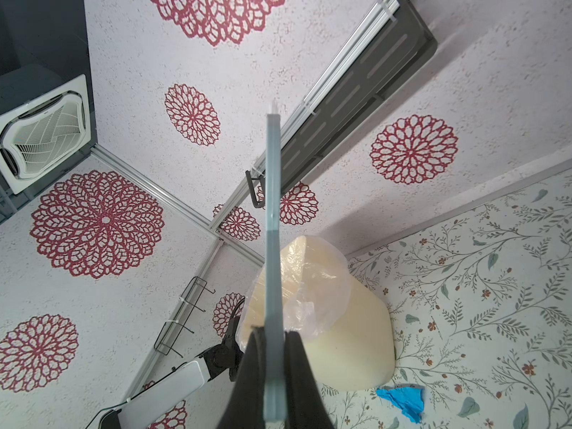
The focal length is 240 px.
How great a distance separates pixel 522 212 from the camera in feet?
1.50

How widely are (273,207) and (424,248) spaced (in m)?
0.59

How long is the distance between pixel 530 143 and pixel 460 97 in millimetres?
160

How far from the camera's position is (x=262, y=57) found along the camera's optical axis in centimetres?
49.0

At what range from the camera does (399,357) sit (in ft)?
1.63

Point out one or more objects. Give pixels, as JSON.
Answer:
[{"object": "pale blue brush", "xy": [273, 222]}]

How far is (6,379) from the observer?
0.58 m

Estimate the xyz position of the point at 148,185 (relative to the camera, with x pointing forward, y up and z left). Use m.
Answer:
(0.932, 0.108, 0.550)

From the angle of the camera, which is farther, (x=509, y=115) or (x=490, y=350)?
(x=509, y=115)

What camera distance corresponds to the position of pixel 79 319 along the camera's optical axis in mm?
695

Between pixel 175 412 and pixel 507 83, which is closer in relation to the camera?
pixel 507 83

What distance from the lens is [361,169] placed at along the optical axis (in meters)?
0.62

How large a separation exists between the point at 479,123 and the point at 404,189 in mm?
196

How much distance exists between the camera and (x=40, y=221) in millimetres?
726

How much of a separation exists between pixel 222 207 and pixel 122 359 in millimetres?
536

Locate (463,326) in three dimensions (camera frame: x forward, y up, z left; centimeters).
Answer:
(43.4, -18.2, -30.6)

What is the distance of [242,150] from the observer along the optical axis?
683mm

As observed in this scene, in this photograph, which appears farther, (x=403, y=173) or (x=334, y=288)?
(x=403, y=173)
